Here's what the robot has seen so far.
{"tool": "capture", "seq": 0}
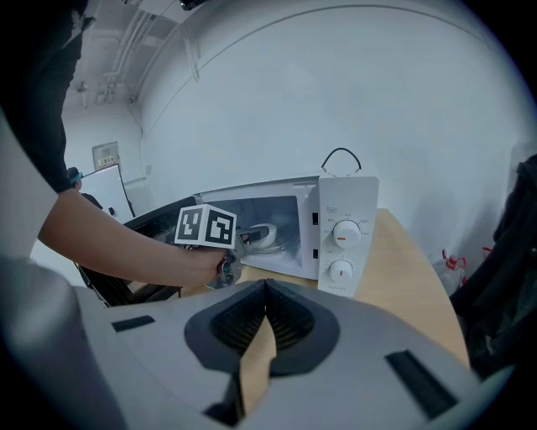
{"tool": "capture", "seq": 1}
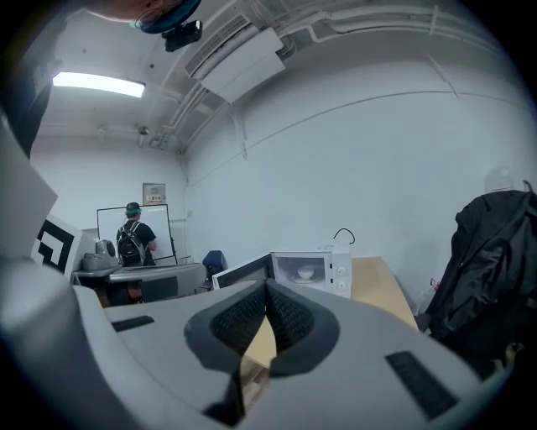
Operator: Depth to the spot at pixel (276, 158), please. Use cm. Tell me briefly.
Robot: 123 centimeters or so.
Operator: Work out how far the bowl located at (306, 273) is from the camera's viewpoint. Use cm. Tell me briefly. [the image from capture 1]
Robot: Looks like 66 centimeters.
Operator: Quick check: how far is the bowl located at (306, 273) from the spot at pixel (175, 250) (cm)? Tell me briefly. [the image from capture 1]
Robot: Roughly 235 centimeters.
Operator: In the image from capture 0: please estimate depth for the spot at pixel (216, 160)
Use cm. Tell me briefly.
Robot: 88 centimeters from the camera.
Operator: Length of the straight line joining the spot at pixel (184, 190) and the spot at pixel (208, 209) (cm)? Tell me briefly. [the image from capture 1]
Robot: About 93 centimeters.
